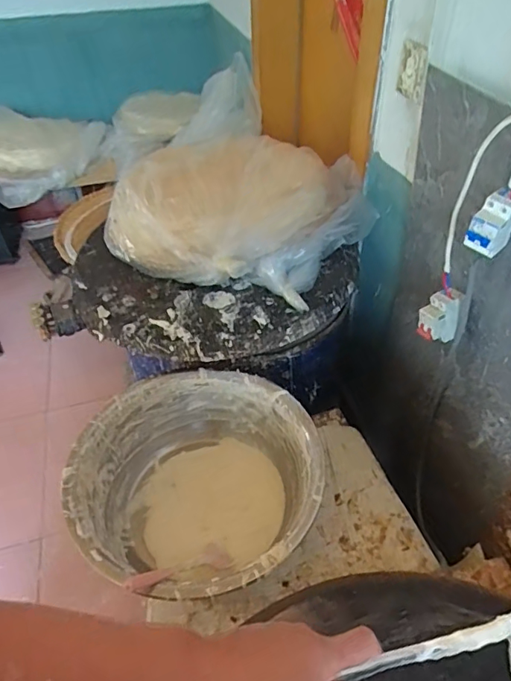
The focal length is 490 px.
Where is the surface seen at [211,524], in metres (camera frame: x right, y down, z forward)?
(-0.078, 0.333, 0.887)

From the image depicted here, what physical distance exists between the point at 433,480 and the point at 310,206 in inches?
24.60

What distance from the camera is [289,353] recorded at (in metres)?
1.01

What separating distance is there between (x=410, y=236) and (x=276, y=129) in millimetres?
1052

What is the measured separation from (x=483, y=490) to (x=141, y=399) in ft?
2.16

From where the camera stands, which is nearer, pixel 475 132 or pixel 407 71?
pixel 475 132

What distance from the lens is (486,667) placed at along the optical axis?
1.497ft

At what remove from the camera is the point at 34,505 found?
1739 millimetres

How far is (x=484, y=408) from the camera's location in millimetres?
827

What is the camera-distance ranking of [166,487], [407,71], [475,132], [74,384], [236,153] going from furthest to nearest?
1. [74,384]
2. [236,153]
3. [166,487]
4. [407,71]
5. [475,132]

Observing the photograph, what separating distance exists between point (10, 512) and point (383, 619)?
1618 millimetres

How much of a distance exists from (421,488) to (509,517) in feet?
0.86

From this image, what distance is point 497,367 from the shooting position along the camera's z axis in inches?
30.24

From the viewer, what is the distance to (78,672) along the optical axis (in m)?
0.30

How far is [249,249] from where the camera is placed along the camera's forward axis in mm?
961

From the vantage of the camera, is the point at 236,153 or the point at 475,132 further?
the point at 236,153

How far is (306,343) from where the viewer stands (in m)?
1.04

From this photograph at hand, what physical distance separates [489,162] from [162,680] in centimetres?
64.9

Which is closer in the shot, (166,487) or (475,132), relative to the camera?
(475,132)

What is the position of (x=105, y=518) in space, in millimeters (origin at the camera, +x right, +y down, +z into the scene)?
(-261, 309, 859)

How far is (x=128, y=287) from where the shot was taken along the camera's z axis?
1.03 m

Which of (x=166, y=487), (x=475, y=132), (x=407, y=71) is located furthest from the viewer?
(x=166, y=487)

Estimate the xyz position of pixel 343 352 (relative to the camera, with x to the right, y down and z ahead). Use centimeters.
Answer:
(23.3, 3.1, 129.9)
